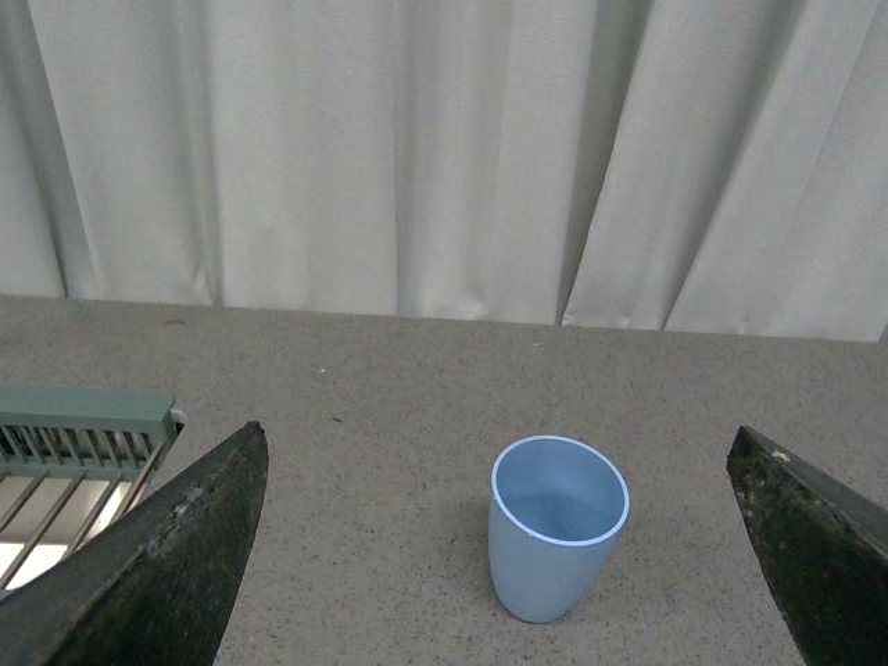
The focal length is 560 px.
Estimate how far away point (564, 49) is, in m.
0.491
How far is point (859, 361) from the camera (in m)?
0.643
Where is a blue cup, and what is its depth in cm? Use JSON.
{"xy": [559, 498], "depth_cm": 37.0}
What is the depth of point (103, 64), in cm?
51.4
